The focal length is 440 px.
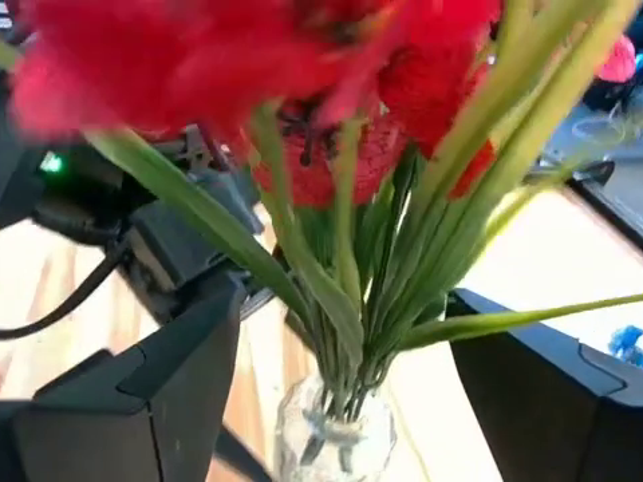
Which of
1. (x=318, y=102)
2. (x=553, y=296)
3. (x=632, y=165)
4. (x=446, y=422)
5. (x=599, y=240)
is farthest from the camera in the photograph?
(x=632, y=165)

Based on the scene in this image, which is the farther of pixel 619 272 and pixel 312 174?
pixel 619 272

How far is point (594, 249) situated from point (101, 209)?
504mm

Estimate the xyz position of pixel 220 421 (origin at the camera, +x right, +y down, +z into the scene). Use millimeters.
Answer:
(-21, 38, 91)

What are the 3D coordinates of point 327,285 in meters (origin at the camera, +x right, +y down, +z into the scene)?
(0.001, 0.010, 0.096)

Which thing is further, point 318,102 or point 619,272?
point 619,272

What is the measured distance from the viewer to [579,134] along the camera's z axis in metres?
2.683

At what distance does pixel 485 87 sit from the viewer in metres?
0.069

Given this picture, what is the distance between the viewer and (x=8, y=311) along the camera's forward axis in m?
0.343

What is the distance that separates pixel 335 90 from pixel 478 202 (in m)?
0.038

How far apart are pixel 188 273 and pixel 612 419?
16.5cm

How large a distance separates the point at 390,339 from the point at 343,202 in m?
0.039

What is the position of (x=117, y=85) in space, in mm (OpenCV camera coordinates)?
(-26, -20, 54)

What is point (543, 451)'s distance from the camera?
0.072m

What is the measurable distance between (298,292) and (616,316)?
429 mm

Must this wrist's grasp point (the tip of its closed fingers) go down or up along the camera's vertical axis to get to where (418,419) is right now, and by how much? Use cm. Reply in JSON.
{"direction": "down", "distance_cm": 11.2}

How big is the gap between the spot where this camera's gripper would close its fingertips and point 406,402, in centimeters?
24.6

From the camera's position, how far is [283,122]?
0.236 ft

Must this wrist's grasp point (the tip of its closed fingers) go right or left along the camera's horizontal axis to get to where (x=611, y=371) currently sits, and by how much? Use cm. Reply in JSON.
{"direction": "right", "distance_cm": 3.6}

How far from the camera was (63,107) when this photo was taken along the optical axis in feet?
0.177

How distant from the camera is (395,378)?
0.342 metres

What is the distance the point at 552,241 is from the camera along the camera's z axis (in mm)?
497

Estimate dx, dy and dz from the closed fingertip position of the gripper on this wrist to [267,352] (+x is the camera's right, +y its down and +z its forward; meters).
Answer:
(-0.051, 0.070, 0.233)

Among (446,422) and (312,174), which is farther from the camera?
(446,422)

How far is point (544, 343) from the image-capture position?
0.250 ft

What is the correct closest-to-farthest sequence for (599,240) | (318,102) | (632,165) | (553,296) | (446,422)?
(318,102) → (446,422) → (553,296) → (599,240) → (632,165)

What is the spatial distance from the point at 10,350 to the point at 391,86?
0.365m
